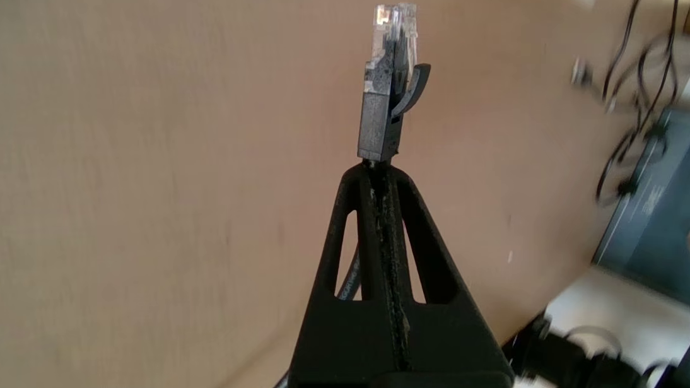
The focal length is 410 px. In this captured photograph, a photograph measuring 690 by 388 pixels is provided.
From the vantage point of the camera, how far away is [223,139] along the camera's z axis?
155 millimetres

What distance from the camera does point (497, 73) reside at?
0.281 meters

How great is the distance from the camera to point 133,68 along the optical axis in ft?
0.409

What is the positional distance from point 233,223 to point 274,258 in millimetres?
33

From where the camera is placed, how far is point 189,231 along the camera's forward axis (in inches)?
6.26

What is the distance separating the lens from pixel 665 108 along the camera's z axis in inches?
25.64

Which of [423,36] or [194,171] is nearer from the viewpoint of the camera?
[194,171]

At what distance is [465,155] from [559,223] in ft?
1.056

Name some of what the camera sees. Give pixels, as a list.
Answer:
- ethernet cable (384, 115)

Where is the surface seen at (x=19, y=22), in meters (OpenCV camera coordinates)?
(-0.084, -0.044, 0.103)

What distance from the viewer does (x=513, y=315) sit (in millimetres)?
555

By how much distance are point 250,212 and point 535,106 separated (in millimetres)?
277

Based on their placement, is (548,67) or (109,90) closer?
(109,90)

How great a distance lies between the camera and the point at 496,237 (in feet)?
1.286

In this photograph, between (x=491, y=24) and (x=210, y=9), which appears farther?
(x=491, y=24)

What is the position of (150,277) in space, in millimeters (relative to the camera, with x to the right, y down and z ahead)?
(-75, 32, 154)

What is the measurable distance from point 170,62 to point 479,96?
0.206 metres

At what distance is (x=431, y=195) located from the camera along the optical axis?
0.275m
